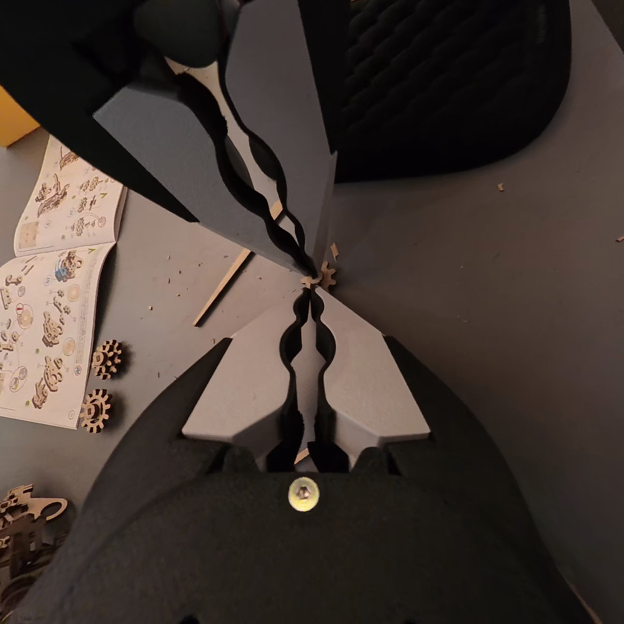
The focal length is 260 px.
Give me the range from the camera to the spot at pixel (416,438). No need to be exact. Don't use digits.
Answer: six centimetres
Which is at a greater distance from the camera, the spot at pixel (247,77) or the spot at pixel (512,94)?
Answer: the spot at pixel (512,94)
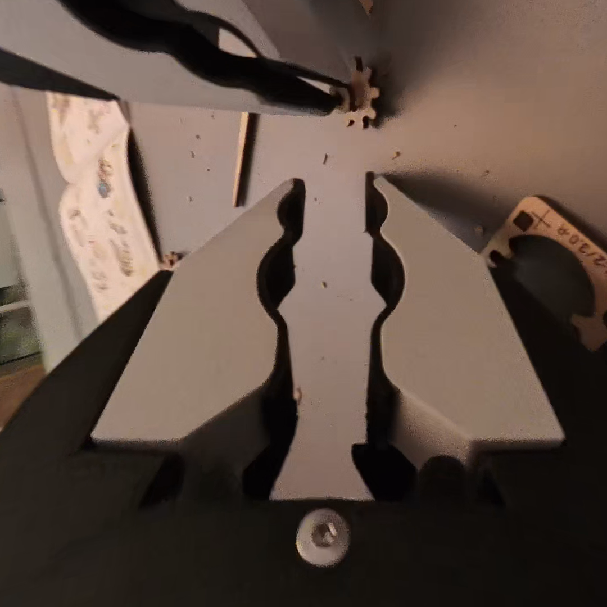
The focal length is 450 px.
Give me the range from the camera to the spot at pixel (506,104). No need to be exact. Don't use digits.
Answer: eleven centimetres
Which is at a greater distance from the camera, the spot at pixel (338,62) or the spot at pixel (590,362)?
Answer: the spot at pixel (338,62)
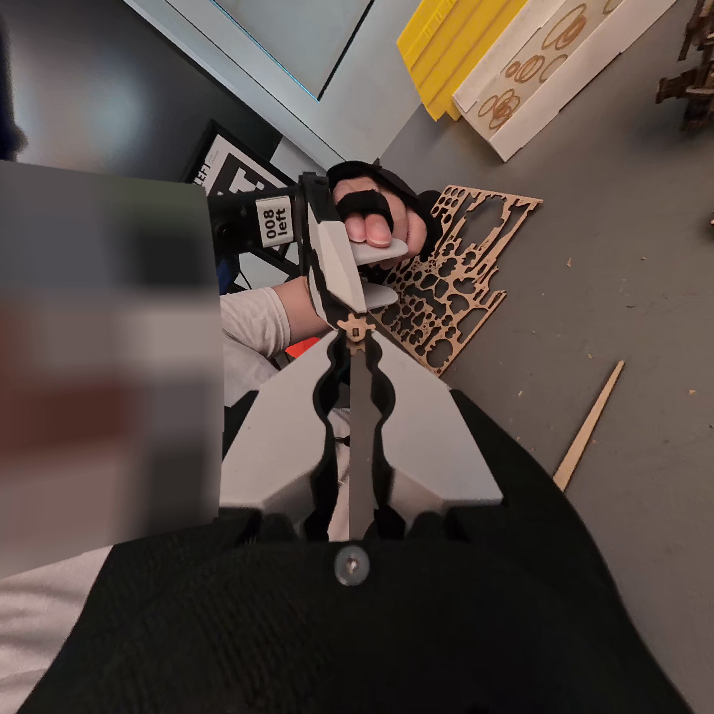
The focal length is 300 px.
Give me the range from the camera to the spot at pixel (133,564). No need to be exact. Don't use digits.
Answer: five centimetres
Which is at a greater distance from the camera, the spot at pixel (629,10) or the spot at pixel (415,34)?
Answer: the spot at pixel (415,34)
